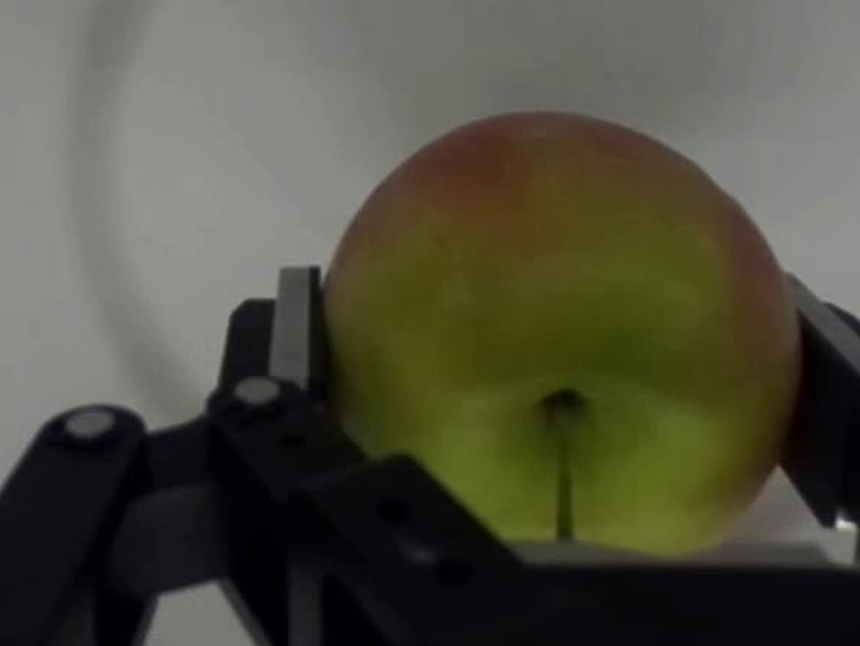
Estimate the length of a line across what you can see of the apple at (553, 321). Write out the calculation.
Actual span: about 6.8 cm
Edge pixels: (365, 201), (775, 464)
Span in the image = sqrt((775 - 365)^2 + (464 - 201)^2) = 487 px
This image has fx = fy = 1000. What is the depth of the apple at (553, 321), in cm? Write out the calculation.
Distance from the camera = focal length * actual span / span in the image = 1000 * 6.8 / 487 = 14.0 cm
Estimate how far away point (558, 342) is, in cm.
12.9
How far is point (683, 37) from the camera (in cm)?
18.6
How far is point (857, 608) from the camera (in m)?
0.083
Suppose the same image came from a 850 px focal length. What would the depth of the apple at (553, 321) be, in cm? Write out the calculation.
Distance from the camera = focal length * actual span / span in the image = 850 * 6.8 / 487 = 11.9 cm
